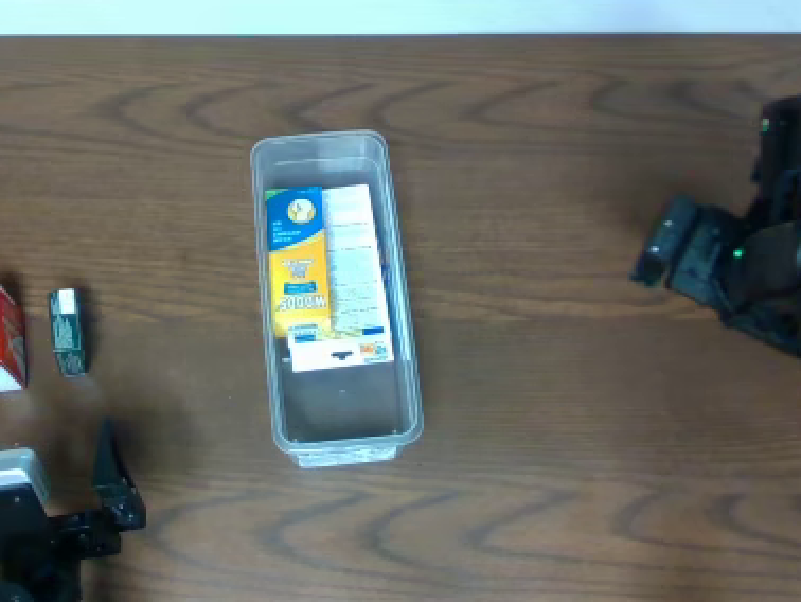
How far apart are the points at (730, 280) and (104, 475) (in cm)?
45.8
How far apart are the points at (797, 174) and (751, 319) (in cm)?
13.6
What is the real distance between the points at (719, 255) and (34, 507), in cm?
52.4
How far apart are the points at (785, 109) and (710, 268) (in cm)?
13.2
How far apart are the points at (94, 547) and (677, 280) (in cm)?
46.9
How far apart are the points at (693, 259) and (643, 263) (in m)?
0.039
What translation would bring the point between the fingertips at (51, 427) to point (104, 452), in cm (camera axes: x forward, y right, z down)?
-4.1, 5.1, 1.7
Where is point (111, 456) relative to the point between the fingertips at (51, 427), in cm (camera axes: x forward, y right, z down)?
-4.5, 5.7, 2.0
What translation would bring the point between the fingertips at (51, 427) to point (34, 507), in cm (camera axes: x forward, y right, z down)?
-5.7, 0.3, 5.6
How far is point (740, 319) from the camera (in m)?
0.685
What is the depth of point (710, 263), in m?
0.685
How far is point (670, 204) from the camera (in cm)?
70.4
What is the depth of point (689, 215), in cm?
70.4
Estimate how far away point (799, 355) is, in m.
0.704
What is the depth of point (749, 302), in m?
0.642
